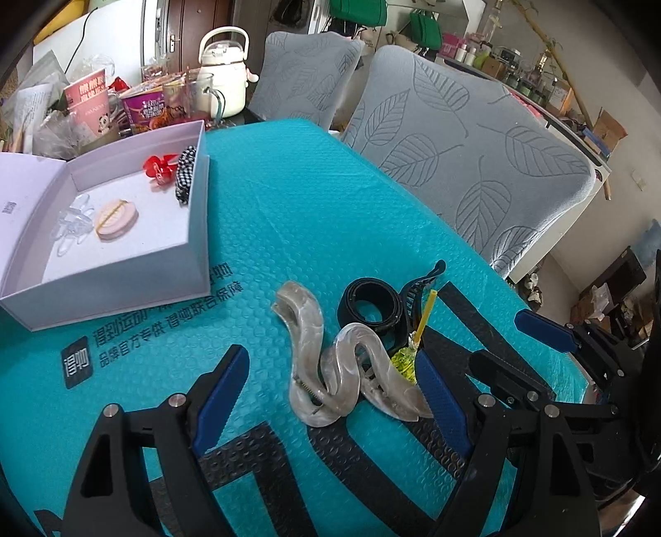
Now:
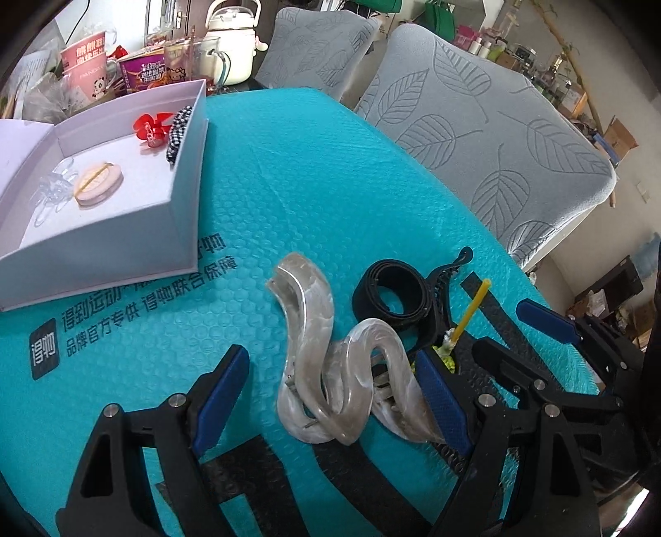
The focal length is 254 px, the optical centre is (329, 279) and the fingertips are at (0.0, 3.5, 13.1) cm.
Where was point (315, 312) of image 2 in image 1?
[309, 322]
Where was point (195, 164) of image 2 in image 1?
[202, 202]
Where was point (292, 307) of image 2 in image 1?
[293, 323]
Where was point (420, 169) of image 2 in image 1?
[402, 191]
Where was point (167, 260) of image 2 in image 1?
[185, 287]
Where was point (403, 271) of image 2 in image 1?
[378, 286]
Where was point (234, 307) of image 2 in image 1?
[242, 322]
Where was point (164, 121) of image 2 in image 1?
[169, 160]
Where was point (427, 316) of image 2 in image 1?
[398, 322]
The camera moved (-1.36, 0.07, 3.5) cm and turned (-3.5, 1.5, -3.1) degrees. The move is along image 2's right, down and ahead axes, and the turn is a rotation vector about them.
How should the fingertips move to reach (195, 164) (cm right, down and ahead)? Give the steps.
Same point in image 1: (202, 202)
Lens distortion: too large to triangulate
Depth by eye ~ 16.1 cm
Right of the camera ~ -10.2 cm
Down from the camera ~ -8.8 cm
From the fingertips = (right, down, depth) - fingertips = (-10.2, -8.8, 16.1) - (0.0, 3.5, 13.1) = (-10.2, -12.3, 3.0) cm
Between the fingers? no
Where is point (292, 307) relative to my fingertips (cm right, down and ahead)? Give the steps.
Same point in image 1: (293, 323)
Lens distortion: too large to triangulate
Depth by eye ~ 12.9 cm
Right of the camera = (x - centre x) * depth / focal length = (292 - 329) * 12.9 / 254 = -1.9 cm
Down from the camera = (y - centre y) * depth / focal length = (307 - 279) * 12.9 / 254 = 1.4 cm
From the fingertips = (right, down, depth) - fingertips = (-1.9, 1.4, 12.9) - (0.0, 3.5, 13.1) = (-1.9, -2.1, -0.2) cm
Between the fingers? no
